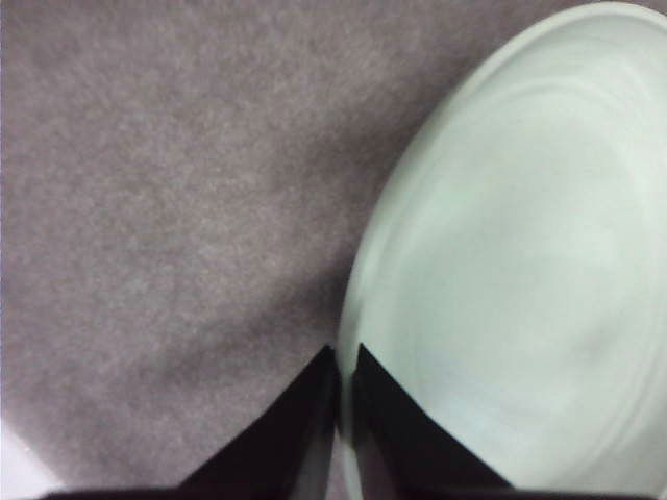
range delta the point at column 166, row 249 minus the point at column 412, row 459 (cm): 8
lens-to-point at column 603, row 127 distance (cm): 15
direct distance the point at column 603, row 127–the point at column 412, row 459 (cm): 13
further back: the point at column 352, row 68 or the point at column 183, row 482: point at column 352, row 68
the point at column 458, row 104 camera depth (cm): 13
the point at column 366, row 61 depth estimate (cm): 16
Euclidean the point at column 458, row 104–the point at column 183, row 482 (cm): 11
